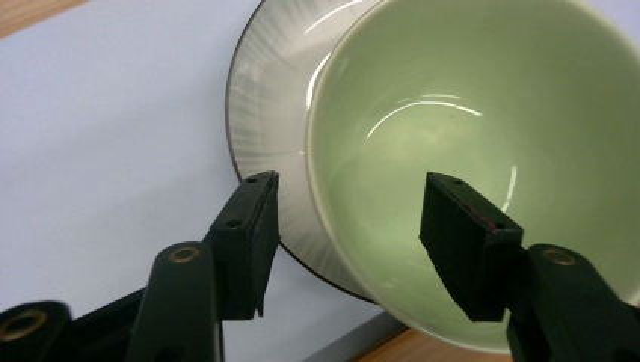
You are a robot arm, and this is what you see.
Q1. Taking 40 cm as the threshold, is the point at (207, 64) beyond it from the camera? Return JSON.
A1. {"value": false}

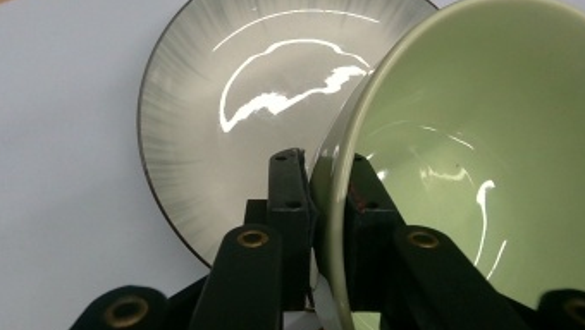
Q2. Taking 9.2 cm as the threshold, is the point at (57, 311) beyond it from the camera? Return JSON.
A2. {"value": true}

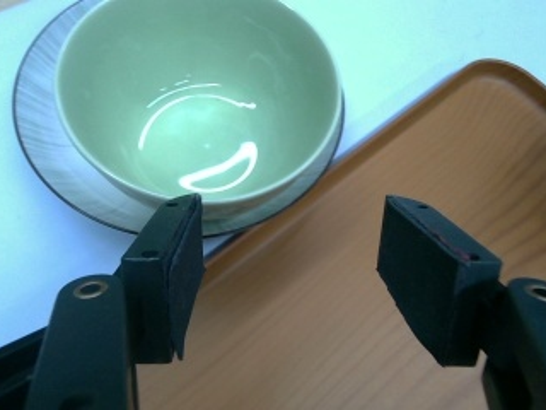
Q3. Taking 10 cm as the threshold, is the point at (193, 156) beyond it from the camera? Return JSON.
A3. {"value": true}

